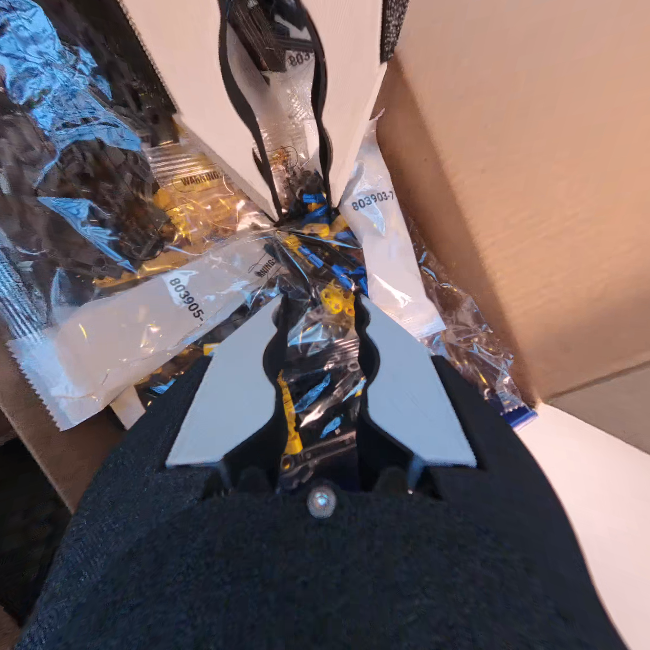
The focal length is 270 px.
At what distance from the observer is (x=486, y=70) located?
0.414 feet

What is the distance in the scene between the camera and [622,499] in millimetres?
223

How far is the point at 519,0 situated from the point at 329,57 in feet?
0.358

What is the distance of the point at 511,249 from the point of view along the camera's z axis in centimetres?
13.9

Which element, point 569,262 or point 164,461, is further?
point 569,262

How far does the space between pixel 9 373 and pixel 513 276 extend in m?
0.244

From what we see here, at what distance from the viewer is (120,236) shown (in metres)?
0.134

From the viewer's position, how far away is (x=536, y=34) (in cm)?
12.2

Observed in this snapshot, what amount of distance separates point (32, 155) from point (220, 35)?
10.9 centimetres

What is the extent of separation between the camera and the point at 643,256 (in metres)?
0.132

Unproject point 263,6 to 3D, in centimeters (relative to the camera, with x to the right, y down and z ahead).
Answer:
(-2.8, -14.5, 12.4)

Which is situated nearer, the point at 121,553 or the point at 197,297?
the point at 121,553

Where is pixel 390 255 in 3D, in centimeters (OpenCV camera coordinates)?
(3.6, -3.7, 14.7)

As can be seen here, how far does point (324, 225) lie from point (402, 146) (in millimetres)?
63

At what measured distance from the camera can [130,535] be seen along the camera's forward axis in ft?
0.165

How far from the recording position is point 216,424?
70 millimetres

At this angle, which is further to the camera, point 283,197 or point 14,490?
point 14,490

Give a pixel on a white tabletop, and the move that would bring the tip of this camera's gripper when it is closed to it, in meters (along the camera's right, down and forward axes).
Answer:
(598,510), offset (0.223, 0.166, 0.070)
